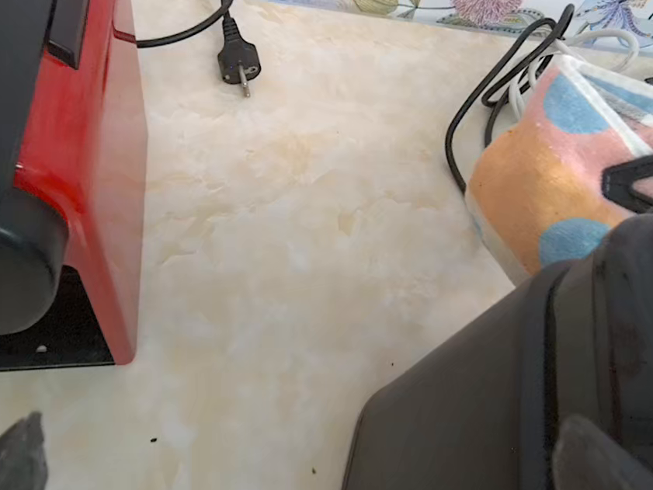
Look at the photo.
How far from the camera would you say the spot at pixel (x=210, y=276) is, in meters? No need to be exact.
0.37 meters
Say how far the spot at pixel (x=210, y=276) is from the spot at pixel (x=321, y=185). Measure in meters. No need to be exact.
0.12 meters
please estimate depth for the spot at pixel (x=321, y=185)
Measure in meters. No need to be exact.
0.43 meters
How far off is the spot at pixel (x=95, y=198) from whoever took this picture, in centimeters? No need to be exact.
20 centimeters
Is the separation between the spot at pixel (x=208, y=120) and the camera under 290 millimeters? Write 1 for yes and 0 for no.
0
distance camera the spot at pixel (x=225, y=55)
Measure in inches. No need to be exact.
17 inches
